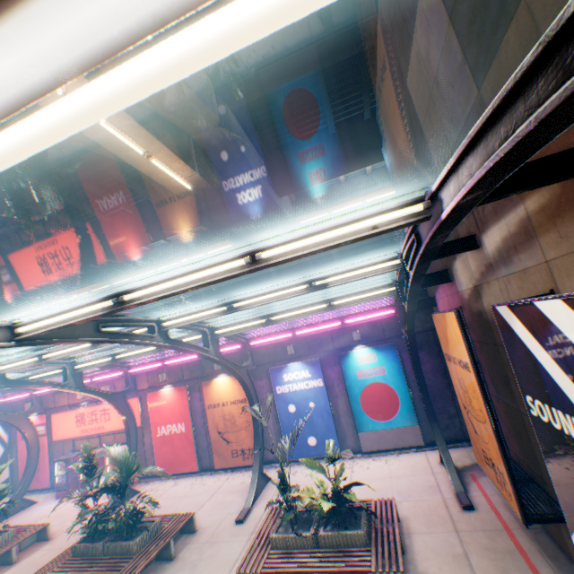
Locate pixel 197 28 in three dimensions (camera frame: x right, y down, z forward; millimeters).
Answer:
(-205, -595, 660)

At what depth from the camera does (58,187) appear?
1438 cm

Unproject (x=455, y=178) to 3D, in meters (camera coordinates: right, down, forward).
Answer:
(1.65, -1.06, 2.82)

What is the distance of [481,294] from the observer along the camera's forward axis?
696cm

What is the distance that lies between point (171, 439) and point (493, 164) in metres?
18.0

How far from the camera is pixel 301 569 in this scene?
6559 millimetres

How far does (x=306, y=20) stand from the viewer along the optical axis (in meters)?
11.4

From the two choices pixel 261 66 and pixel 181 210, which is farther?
pixel 181 210

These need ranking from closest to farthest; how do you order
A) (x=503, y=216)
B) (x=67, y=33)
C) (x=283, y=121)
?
1. (x=67, y=33)
2. (x=503, y=216)
3. (x=283, y=121)

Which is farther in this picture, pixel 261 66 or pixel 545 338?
pixel 261 66

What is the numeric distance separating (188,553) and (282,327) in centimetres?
889

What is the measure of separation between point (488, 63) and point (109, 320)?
8.91 metres

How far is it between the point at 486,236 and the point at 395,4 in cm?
649

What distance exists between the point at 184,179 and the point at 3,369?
370 inches

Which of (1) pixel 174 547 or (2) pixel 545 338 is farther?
(1) pixel 174 547

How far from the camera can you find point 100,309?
4.65 meters

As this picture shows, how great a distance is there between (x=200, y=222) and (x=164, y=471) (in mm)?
11648

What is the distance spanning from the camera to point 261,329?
14930 mm

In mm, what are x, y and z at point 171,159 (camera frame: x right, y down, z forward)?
(-3881, -4304, 9664)

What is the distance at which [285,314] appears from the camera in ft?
34.1

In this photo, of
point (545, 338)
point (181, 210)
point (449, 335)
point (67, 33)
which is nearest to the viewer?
point (67, 33)

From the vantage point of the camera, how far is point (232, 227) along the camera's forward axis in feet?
52.4

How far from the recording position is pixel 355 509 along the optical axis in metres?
7.87
